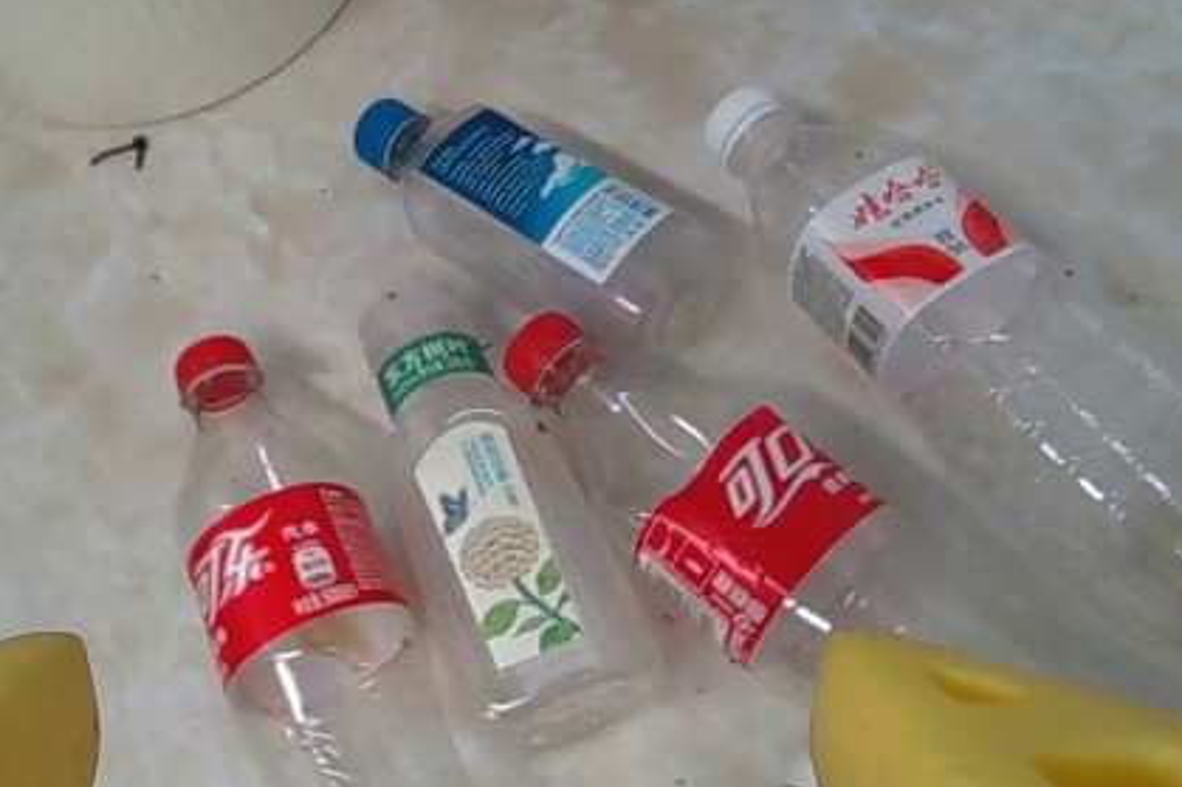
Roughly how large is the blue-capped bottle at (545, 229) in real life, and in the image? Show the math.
Physical span ≈ 16.3 cm
Edges: (356, 131), (709, 314)
Span in the image = √((709 - 356)² + (314 - 131)²) = 398 px
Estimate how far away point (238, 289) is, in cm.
48.0
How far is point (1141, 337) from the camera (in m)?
0.35
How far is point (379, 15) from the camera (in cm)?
56.4
